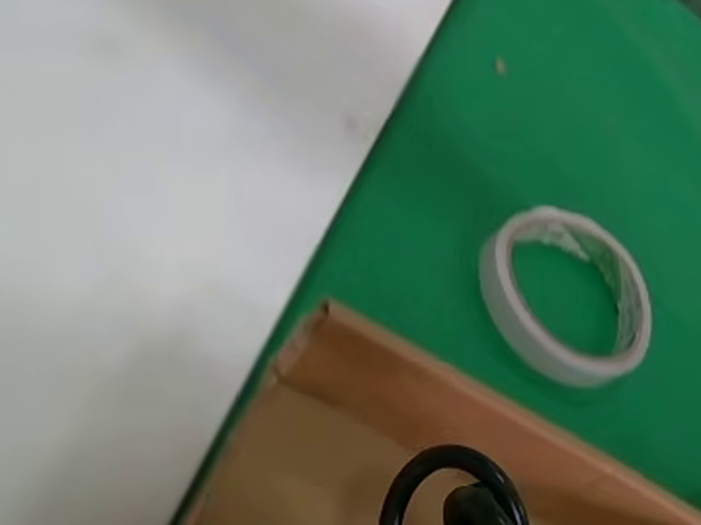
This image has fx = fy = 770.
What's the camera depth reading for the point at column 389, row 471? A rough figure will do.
About 284 mm.
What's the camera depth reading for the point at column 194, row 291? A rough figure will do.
About 287 mm.
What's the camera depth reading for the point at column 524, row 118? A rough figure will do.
About 422 mm.
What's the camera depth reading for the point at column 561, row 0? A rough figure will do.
About 497 mm.
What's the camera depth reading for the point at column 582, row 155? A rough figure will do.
About 429 mm.
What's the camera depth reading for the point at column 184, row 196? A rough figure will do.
About 305 mm.
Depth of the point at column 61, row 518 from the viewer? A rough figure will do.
About 232 mm.
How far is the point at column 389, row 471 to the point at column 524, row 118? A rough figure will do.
About 225 mm.
